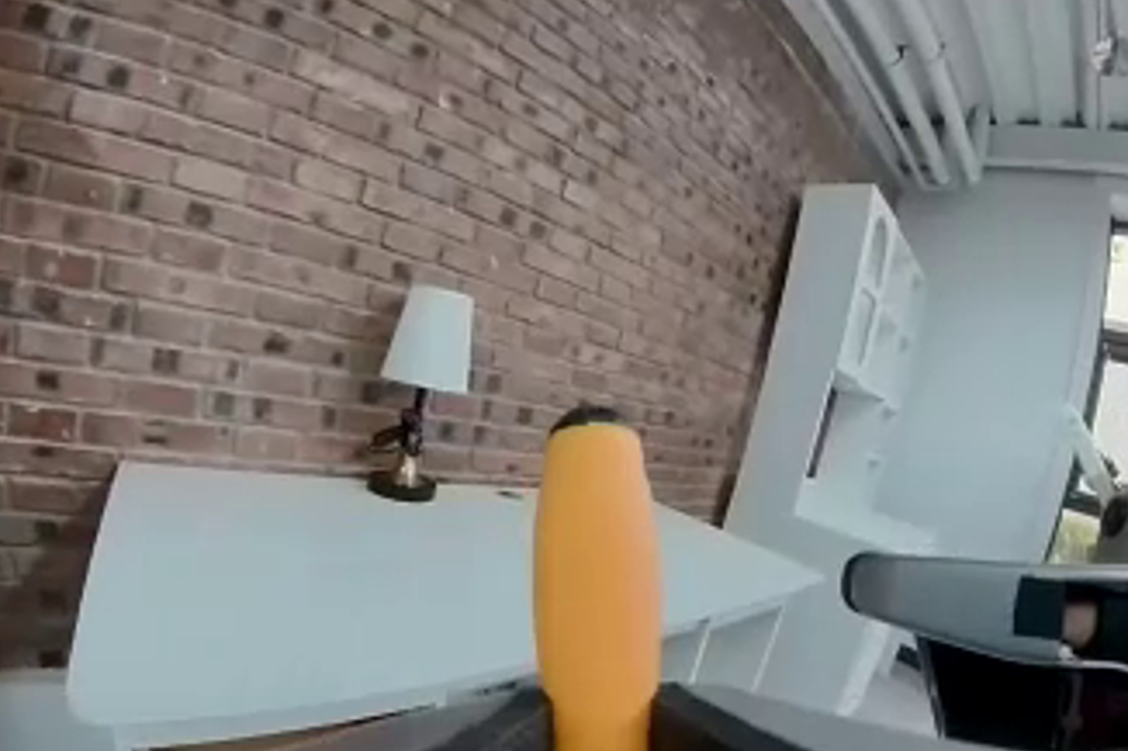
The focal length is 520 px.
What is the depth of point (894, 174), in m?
2.570
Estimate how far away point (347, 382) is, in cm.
93.3
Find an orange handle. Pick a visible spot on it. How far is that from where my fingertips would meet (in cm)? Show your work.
Where the fingertips would meet: pixel (623, 671), depth ≈ 11.0 cm
Orange handle: pixel (596, 655), depth ≈ 9.5 cm
Forward = object depth - fingertip depth = 9.5 - 11.0 = -1.5 cm
Right of the fingertips ≈ -0.6 cm
Down from the fingertips ≈ -1.0 cm
Distance = sqrt(forward^2 + right^2 + down^2) = sqrt((-1.5)^2 + (-0.6)^2 + (-1.0)^2) = 1.9 cm
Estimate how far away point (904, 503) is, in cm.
257.3
